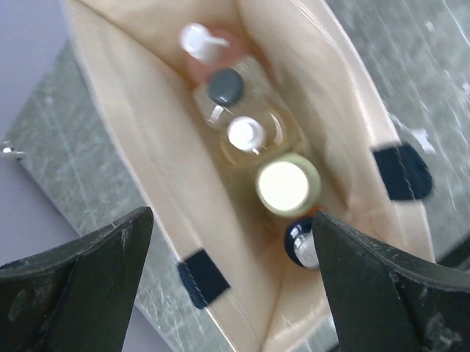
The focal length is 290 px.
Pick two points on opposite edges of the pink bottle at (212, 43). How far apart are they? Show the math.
Actual size ≈ 6.0 cm
Edge pixels: (186, 59), (230, 33)
Size in the image = √((230 - 186)² + (59 - 33)²) = 51 px
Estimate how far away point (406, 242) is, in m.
0.177
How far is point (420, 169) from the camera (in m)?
0.162
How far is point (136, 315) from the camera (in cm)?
51.6
